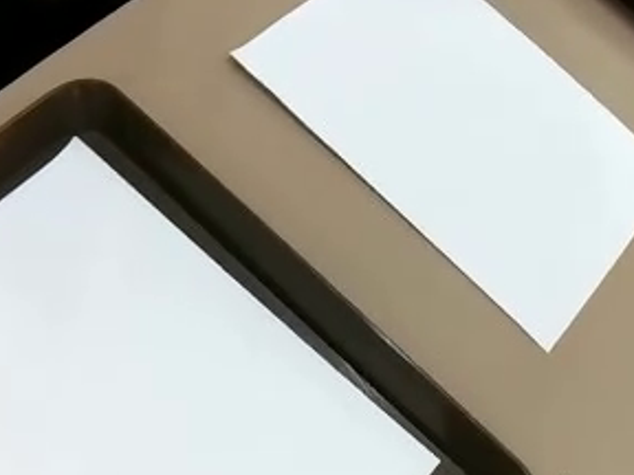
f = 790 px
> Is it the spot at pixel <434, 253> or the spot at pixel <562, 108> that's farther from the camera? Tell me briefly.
My answer is the spot at pixel <562, 108>.
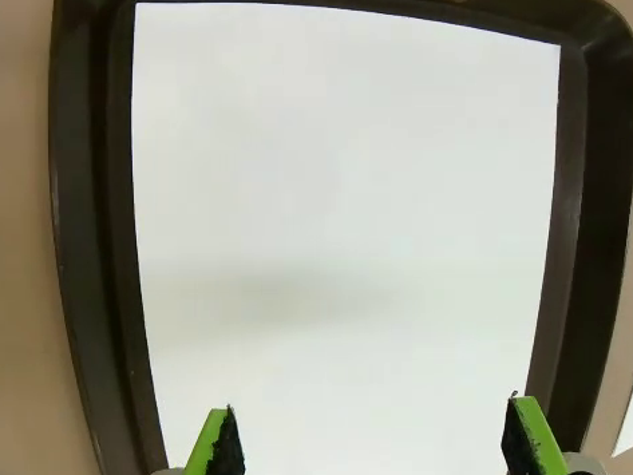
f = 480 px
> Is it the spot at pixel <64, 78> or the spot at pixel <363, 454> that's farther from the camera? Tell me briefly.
My answer is the spot at pixel <363, 454>.
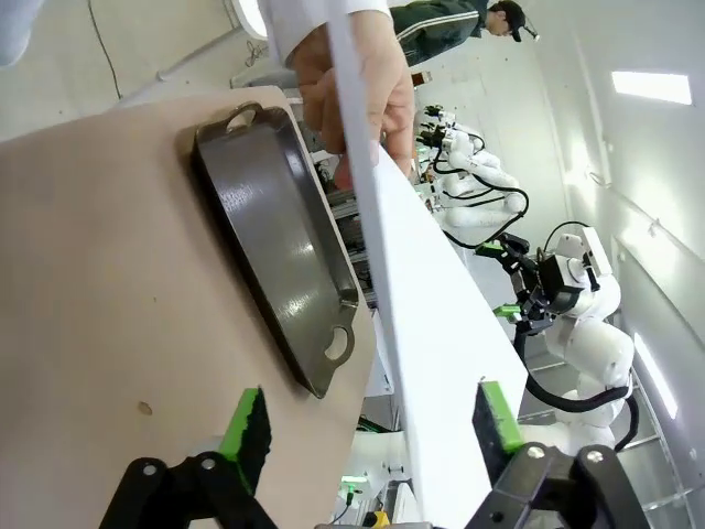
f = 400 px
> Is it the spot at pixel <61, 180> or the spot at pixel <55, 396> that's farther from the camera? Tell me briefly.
My answer is the spot at pixel <61, 180>.
